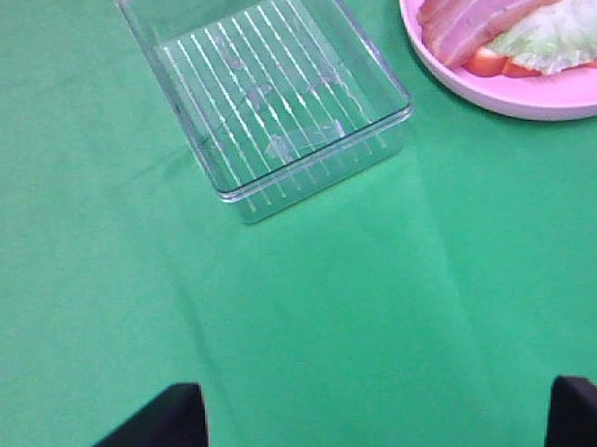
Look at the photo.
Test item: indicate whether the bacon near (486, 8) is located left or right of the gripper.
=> right
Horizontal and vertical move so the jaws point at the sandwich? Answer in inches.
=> 4.0 to the right and 2.5 up
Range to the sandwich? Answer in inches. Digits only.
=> 17.2
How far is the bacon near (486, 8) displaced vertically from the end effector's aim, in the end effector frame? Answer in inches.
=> 3.0 up
